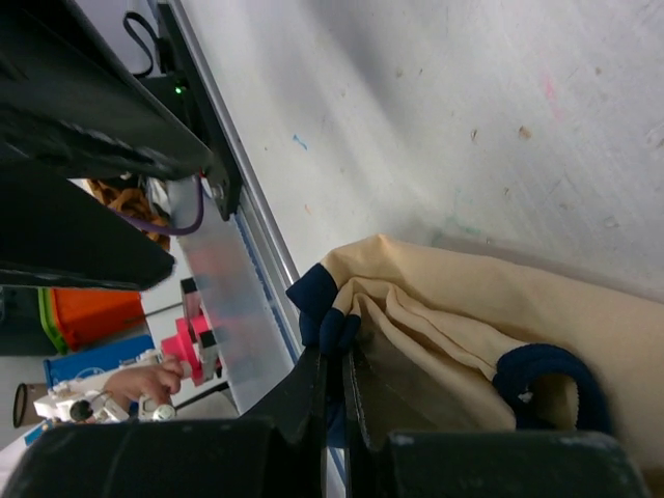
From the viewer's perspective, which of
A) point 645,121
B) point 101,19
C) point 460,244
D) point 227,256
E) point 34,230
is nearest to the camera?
point 645,121

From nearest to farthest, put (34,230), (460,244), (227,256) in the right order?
(34,230) → (460,244) → (227,256)

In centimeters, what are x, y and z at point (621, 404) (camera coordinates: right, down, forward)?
(5.9, 3.1, 8.4)

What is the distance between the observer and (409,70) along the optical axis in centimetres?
12.3

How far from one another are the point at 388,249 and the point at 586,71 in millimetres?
68

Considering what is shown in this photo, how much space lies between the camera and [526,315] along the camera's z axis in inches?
3.91

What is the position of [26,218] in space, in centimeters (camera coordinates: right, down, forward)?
(-8.1, -1.0, 10.4)

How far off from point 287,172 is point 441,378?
6.16 inches

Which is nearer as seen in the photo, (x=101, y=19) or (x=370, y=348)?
(x=370, y=348)

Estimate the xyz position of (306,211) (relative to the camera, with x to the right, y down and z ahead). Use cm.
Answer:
(-1.9, -2.5, 22.5)

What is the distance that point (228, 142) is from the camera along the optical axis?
31.1 cm

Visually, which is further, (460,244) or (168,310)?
(168,310)

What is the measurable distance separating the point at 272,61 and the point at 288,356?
21.4cm

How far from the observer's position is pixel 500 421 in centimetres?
9.9

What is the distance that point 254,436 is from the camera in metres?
0.04

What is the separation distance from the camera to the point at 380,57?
0.13 metres

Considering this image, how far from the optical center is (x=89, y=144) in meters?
0.08

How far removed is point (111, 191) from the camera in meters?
0.65

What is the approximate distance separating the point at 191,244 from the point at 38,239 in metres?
0.59

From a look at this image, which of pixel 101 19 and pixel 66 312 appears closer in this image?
pixel 101 19

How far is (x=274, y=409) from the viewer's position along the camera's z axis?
8.4 centimetres

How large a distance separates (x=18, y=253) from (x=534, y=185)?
12.4 centimetres

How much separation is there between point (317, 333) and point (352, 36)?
0.339 feet
